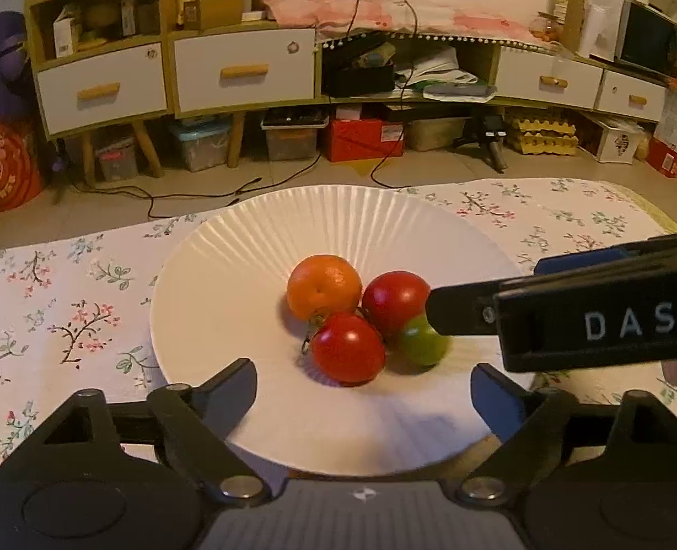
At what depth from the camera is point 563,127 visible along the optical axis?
126.6 cm

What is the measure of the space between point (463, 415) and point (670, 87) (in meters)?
1.873

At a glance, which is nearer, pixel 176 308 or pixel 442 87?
pixel 176 308

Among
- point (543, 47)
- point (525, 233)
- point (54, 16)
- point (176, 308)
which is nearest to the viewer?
point (176, 308)

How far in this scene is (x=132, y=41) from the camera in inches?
32.19

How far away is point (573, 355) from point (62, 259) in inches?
14.07

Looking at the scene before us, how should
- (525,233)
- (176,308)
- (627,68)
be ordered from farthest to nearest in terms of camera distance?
(627,68), (525,233), (176,308)

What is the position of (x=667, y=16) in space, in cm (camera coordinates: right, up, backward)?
(124.6, 100.8, -95.1)

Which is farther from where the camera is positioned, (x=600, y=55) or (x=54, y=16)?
(x=600, y=55)

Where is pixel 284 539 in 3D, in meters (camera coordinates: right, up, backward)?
(-0.008, -0.035, -0.046)

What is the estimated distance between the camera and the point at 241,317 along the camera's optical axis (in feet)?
0.755

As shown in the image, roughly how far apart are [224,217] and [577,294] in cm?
22.4

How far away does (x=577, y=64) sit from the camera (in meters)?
1.082

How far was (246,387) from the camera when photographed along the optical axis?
0.140 metres

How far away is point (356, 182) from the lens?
107.2cm

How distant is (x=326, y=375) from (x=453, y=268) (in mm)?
111

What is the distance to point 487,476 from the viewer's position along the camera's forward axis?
0.201ft

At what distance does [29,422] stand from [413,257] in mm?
269

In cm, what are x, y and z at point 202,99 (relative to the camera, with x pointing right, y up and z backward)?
(-35.9, 45.2, -95.8)

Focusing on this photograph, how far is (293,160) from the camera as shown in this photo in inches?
45.83

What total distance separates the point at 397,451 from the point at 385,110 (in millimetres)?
1119

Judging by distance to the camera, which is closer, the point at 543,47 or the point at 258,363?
the point at 258,363

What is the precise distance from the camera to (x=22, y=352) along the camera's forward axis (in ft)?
0.712
